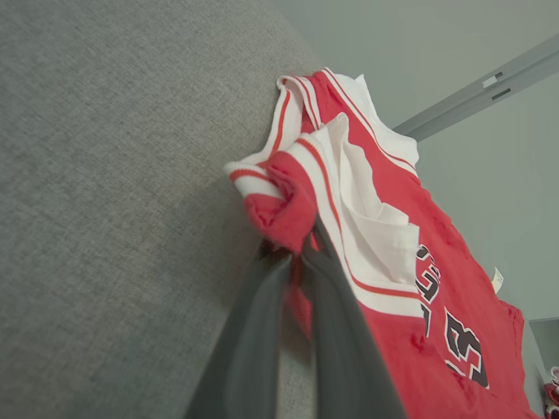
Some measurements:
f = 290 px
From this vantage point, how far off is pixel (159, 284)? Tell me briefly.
The camera is 4.1 inches from pixel (159, 284).

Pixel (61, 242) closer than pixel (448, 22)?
yes

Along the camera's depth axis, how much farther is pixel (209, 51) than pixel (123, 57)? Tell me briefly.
by 1.5 inches

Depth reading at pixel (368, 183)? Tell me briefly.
Estimated at 7.5 inches.

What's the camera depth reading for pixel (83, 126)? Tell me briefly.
Roughly 4.1 inches from the viewpoint.

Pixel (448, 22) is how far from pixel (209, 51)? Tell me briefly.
roughly 19.6 inches

